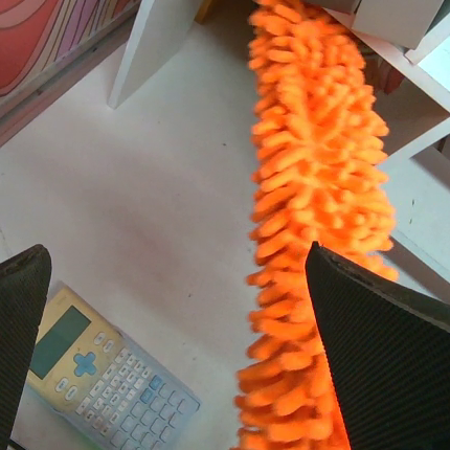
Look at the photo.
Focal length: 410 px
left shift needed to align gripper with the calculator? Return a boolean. True
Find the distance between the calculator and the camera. Maybe 339 millimetres.
